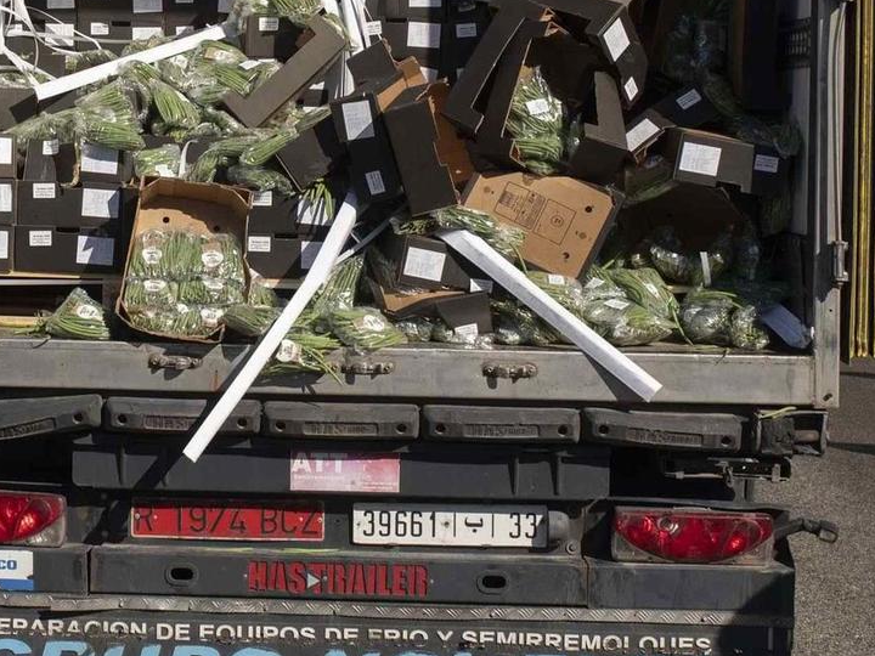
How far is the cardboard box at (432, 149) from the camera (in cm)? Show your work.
Edges: (409, 93), (446, 207)
Physical size ≈ 33.9 cm
Size in pixels = √((446 − 409)² + (207 − 93)²) = 120 px
Focal length ≈ 1870 px
Distance = focal length × physical size / size in pixels = 1870 × 33.9 / 120 = 528.3 cm
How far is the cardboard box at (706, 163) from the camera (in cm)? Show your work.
Edges: (667, 150), (755, 160)
Physical size ≈ 25.0 cm
Size in pixels = √((755 − 667)² + (160 − 150)²) = 89 px
Distance = focal length × physical size / size in pixels = 1870 × 25.0 / 89 = 525.3 cm
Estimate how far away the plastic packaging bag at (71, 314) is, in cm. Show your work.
Edges: (39, 327), (111, 327)
Physical size ≈ 19.6 cm
Size in pixels = 111 − 39 = 72 px
Distance = focal length × physical size / size in pixels = 1870 × 19.6 / 72 = 509.1 cm
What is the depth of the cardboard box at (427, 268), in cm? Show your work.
Edges: (368, 276), (474, 276)
Physical size ≈ 29.4 cm
Size in pixels = 474 − 368 = 106 px
Distance = focal length × physical size / size in pixels = 1870 × 29.4 / 106 = 518.7 cm
